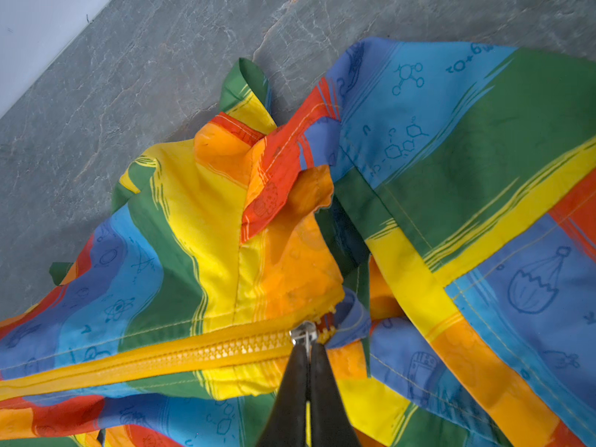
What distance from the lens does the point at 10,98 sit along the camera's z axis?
48.9 cm

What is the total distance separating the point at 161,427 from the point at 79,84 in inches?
17.17

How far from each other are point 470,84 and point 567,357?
0.140 meters

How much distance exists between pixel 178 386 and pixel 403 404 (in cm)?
12.9

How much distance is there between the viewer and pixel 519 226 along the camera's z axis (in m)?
0.127

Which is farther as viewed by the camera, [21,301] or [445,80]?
[21,301]

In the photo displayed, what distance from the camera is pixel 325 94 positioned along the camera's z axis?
0.458 feet

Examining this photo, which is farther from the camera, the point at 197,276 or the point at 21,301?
the point at 21,301

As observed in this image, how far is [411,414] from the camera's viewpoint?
144 mm

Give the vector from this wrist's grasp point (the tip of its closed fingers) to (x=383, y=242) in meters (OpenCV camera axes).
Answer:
(0.050, -0.037, 0.058)

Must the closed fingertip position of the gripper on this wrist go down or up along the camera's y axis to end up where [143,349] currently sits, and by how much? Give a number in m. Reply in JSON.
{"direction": "down", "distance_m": 0.022}

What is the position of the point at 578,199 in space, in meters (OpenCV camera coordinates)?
(0.138, -0.011, 0.118)

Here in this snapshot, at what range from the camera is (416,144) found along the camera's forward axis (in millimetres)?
153

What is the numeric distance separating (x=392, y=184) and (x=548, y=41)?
0.387 feet

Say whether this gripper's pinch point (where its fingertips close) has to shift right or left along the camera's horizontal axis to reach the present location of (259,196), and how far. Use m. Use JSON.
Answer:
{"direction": "left", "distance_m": 0.026}

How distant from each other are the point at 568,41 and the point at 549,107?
1.88 inches

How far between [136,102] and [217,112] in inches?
5.42

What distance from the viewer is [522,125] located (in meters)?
0.129

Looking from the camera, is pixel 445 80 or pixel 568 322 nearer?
pixel 568 322

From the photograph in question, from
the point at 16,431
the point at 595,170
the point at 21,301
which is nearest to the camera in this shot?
the point at 595,170

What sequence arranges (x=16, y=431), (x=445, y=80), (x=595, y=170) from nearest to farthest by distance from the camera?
(x=595, y=170) < (x=445, y=80) < (x=16, y=431)

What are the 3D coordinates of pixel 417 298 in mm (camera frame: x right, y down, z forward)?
(68, 40, 141)

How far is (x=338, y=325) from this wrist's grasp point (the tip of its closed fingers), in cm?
2.2

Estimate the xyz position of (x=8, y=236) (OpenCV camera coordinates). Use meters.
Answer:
(-0.547, 0.023, 0.495)

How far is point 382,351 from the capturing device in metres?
0.145

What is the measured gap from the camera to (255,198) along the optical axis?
0.514 ft

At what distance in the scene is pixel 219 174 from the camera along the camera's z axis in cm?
17.7
